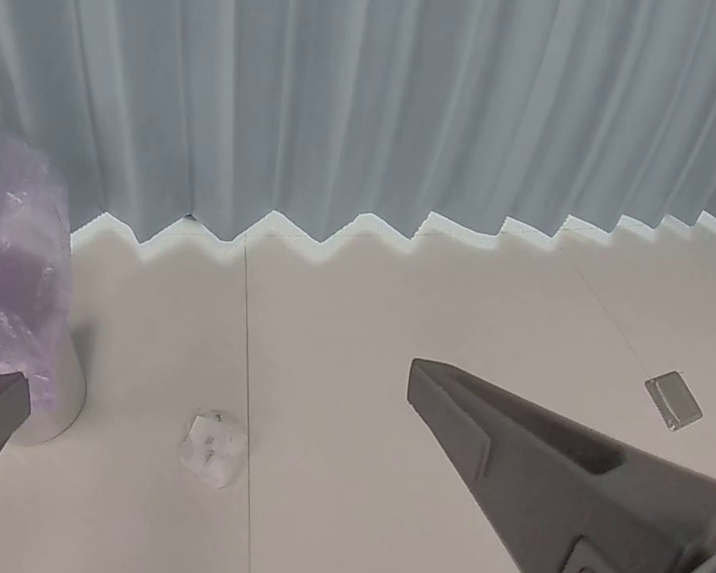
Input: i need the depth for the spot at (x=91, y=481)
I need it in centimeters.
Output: 52.3 cm
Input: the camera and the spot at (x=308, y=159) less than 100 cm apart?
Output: yes
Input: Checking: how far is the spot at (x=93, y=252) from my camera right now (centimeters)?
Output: 79.3 cm
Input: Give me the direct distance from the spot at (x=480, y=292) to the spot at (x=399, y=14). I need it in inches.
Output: 23.6 in
